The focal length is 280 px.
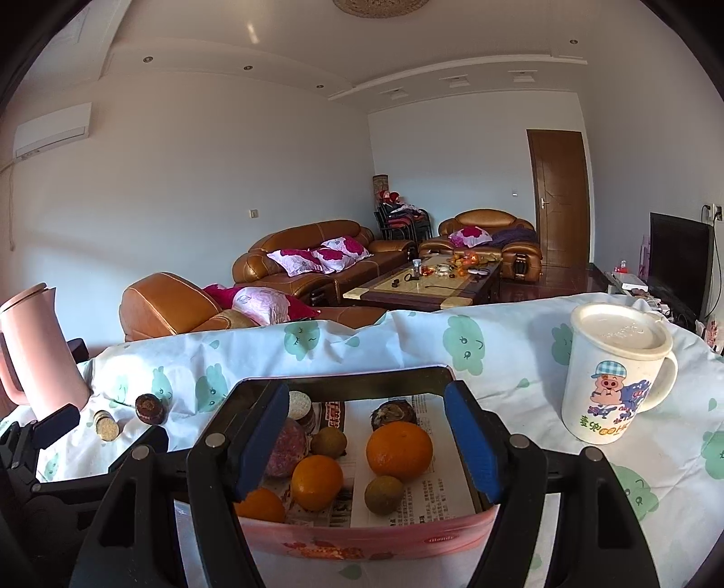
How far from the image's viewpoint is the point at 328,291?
7.473 ft

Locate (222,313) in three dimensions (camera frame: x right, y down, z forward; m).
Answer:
(-0.638, 0.007, 1.131)

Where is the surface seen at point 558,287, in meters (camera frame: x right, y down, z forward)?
(2.312, -0.291, 2.744)

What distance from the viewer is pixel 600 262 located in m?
2.786

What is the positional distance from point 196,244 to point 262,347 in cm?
242.1

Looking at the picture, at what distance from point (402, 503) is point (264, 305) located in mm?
1273

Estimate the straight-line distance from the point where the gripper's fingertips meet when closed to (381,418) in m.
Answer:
0.100

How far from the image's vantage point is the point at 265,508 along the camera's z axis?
0.430ft

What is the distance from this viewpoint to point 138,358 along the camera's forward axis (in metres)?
0.294

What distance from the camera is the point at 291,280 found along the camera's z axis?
2124mm

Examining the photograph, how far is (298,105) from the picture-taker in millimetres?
2822

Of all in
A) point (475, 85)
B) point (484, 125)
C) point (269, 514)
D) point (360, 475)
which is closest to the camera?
point (269, 514)

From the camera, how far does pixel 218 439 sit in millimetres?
71

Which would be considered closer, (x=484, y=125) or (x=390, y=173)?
(x=484, y=125)

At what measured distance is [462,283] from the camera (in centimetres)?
168.1

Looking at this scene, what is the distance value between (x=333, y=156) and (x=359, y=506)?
162.56 inches

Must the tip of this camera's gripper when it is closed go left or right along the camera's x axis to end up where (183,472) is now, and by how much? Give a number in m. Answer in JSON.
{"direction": "left", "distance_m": 0.056}

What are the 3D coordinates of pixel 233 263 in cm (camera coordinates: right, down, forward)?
(-130.2, -48.2, 250.7)

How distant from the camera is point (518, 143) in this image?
308.4 centimetres

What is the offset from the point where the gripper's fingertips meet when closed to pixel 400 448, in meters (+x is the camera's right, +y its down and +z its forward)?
(0.022, 0.054, 0.038)

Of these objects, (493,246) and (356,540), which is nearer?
(356,540)

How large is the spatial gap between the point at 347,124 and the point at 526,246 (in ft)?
10.505

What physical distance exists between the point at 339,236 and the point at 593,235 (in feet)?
12.270

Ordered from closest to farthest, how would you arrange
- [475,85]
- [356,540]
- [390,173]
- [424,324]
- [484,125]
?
[356,540] → [424,324] → [475,85] → [484,125] → [390,173]

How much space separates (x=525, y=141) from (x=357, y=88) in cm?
255.1

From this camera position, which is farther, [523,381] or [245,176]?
[245,176]

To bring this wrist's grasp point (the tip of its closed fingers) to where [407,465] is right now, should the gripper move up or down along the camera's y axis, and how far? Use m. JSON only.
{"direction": "down", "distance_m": 0.063}
